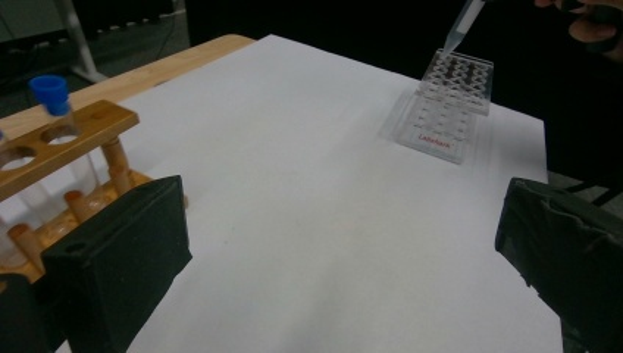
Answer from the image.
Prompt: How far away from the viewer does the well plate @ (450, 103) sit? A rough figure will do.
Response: 35 cm

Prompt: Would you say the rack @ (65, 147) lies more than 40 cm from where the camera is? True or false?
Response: False

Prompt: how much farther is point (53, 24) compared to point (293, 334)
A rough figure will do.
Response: 119 cm

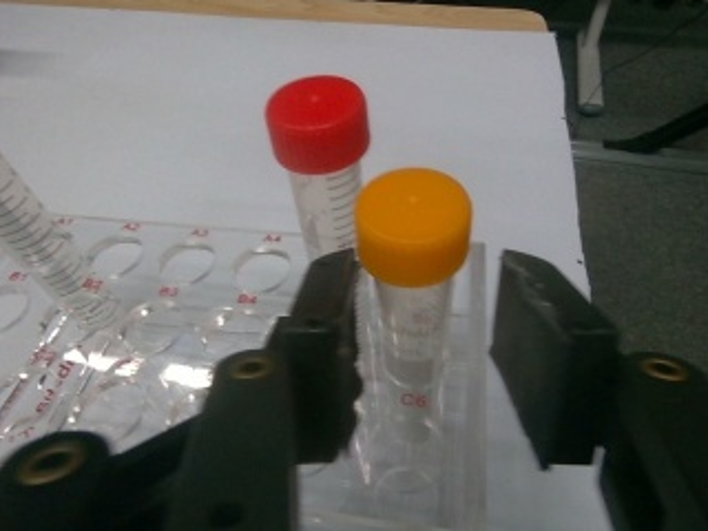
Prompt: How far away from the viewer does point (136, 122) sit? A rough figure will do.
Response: 33 cm

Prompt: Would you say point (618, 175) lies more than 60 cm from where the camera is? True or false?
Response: True

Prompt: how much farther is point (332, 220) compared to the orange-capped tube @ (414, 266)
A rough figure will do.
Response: 2 cm

